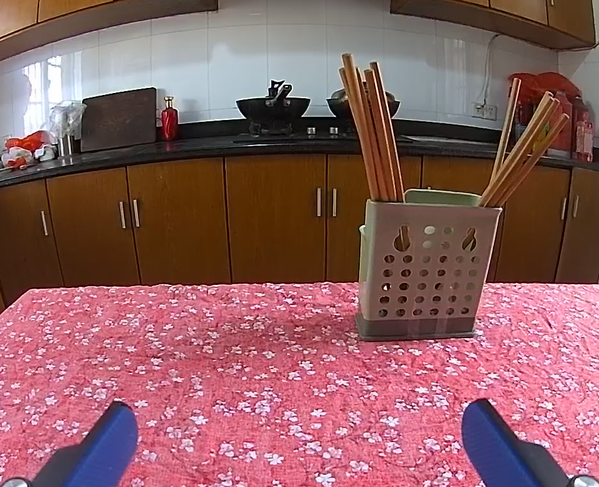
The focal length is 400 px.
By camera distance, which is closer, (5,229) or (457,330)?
(457,330)

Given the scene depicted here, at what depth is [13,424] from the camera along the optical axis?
243 millimetres

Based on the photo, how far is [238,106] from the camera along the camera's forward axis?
162.4 cm

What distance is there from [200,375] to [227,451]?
0.10m

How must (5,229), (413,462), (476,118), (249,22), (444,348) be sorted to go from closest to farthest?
(413,462)
(444,348)
(5,229)
(249,22)
(476,118)

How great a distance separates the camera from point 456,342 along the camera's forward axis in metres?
0.38

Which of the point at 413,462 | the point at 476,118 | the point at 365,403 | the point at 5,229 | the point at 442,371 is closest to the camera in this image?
the point at 413,462

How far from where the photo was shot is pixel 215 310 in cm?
45.1

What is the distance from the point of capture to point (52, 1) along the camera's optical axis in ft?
4.31

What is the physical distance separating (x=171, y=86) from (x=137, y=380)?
6.115ft

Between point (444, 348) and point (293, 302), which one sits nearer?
point (444, 348)

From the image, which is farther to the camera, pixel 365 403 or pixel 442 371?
pixel 442 371

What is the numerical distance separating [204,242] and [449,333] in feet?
4.08

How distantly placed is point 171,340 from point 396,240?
247 mm

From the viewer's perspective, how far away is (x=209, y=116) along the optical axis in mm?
1905

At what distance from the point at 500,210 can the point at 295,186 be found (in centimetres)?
116.9

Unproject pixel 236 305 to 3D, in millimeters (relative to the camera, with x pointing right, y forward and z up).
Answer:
(-76, 464, -74)

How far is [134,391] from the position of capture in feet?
0.99

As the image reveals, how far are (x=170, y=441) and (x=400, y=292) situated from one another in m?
0.25

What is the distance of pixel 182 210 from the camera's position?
146.7cm

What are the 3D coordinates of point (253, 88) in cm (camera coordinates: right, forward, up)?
(-22.9, 188.7, 79.3)

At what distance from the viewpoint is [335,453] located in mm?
243

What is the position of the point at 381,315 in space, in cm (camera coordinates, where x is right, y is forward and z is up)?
(8.3, 38.4, -7.1)
